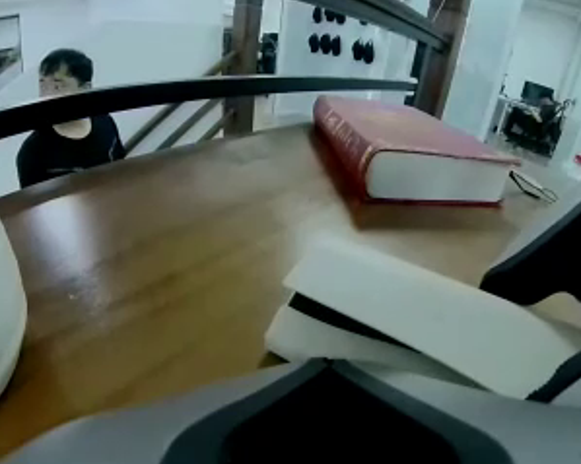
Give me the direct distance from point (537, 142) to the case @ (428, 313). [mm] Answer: 6067 mm
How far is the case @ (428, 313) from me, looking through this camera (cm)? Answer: 11.3 cm
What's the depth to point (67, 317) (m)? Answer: 0.127 m
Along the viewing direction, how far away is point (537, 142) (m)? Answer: 4.032 m
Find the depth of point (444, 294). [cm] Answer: 11.7 cm
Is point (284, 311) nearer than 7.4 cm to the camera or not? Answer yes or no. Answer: no
